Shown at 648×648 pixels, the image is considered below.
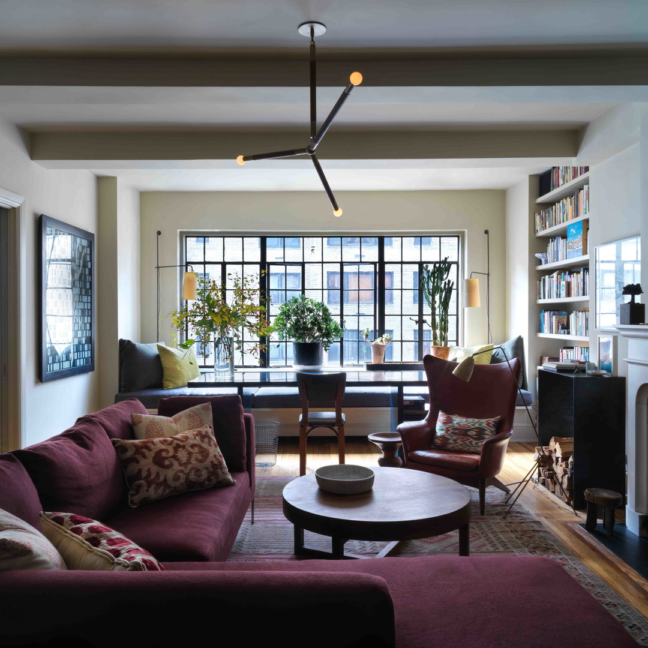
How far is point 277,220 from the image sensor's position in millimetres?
6363

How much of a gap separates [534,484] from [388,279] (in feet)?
10.1

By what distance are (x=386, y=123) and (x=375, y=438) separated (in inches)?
99.1

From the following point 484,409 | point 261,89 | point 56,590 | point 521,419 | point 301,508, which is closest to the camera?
point 56,590

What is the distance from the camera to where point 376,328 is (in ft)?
21.6

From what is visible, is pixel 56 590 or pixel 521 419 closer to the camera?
pixel 56 590

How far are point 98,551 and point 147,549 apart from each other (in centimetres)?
66

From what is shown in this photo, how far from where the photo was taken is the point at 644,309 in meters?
3.27

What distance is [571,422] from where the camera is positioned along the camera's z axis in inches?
175

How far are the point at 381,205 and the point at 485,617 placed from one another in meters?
5.36

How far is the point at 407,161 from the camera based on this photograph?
176 inches

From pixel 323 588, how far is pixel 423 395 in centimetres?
473

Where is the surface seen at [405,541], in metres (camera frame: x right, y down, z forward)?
(0.48, 1.28, 3.14)

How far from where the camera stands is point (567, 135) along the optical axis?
4.35 metres

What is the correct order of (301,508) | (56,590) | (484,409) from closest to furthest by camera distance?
(56,590), (301,508), (484,409)

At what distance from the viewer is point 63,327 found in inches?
187

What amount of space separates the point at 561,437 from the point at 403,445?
150cm

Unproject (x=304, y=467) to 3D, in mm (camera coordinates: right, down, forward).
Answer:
(-161, 1186, 4395)

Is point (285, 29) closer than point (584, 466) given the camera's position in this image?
Yes

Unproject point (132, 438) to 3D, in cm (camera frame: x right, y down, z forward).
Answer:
(-98, 59, 273)

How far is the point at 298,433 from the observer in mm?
5918

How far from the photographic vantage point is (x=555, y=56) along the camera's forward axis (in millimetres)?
3096
